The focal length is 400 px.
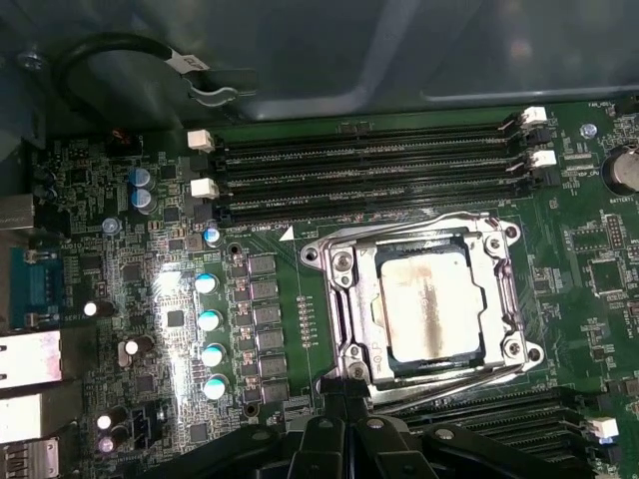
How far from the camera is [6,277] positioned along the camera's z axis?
14.6cm

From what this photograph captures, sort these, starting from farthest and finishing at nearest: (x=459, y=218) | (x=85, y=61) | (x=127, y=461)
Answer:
(x=459, y=218), (x=127, y=461), (x=85, y=61)

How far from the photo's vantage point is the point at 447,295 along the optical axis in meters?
0.17

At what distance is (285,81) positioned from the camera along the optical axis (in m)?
0.16

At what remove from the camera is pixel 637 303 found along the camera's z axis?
0.19 m

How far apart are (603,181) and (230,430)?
0.21 metres

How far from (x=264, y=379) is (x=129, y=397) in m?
0.06

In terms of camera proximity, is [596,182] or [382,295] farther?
[596,182]

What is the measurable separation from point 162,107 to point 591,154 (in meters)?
0.21

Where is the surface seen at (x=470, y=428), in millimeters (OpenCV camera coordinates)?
(64, 78, 166)

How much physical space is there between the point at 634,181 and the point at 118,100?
236mm

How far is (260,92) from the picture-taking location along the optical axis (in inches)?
6.56

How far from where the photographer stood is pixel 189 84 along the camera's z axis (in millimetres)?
149

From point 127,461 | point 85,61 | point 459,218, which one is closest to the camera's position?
point 85,61

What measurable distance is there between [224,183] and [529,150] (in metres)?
0.14

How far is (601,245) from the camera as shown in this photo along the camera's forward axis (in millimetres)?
191

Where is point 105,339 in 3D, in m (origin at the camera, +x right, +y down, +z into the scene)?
(-0.088, 0.039, 0.161)

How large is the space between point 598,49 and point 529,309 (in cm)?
11.4

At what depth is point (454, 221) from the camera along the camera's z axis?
18.2 centimetres

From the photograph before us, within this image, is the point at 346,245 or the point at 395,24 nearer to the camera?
the point at 395,24

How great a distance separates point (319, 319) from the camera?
17.1cm

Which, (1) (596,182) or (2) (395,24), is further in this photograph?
(1) (596,182)

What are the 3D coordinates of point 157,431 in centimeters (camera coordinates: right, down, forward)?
(-6.5, 7.5, 15.6)
